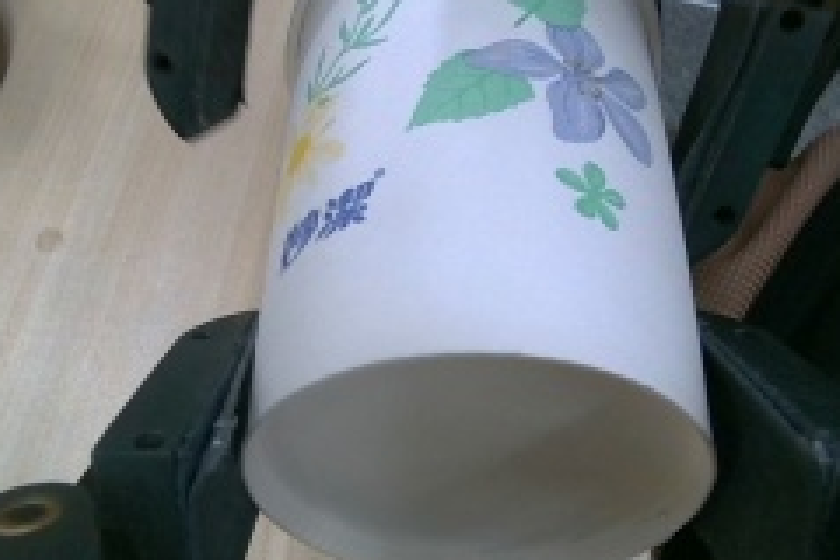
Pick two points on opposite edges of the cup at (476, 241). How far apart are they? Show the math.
True span ≈ 4.3 cm
Edges: (271, 241), (684, 241)
Span in pixels = 684 − 271 = 413 px
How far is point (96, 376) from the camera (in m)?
0.168
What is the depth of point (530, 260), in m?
0.066
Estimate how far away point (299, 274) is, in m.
0.075
